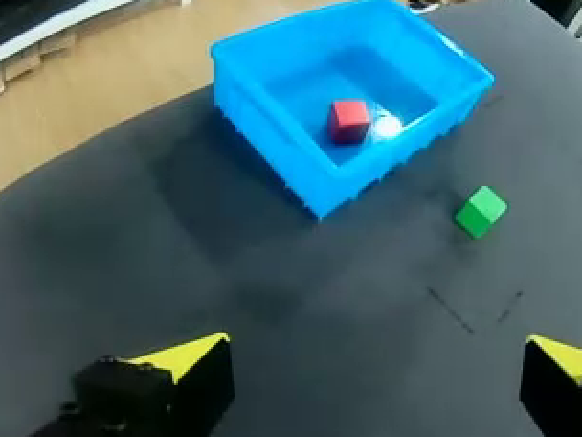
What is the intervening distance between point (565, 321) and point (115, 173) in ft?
1.38

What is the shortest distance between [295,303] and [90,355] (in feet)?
0.51

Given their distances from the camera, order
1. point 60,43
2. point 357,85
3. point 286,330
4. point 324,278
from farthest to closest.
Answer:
1. point 60,43
2. point 357,85
3. point 324,278
4. point 286,330

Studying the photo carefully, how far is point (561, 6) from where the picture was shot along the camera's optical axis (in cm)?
171.2

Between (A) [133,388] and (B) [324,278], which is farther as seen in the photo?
(B) [324,278]

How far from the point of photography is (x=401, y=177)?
0.36 m

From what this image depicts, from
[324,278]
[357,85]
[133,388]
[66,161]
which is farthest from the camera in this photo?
[357,85]

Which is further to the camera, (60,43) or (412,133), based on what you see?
(60,43)

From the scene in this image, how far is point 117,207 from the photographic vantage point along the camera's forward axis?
31.0cm

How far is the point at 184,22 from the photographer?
1.57 meters

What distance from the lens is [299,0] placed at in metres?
1.76

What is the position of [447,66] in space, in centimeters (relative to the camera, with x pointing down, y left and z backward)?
(-16.2, -16.0, -38.1)

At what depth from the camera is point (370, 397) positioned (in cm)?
25.4

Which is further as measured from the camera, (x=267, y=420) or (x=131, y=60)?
(x=131, y=60)

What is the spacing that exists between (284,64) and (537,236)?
12.05 inches

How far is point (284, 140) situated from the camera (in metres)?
0.30

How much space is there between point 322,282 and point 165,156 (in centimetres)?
17.4

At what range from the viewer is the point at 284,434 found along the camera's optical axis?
236 millimetres

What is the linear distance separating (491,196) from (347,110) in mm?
149

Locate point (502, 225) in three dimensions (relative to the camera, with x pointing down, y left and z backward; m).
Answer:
(0.008, -0.198, -0.343)

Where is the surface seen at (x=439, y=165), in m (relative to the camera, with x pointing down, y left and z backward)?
(-0.051, -0.143, -0.371)

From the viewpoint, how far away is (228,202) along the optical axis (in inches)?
12.78

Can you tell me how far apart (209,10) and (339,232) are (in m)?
1.68
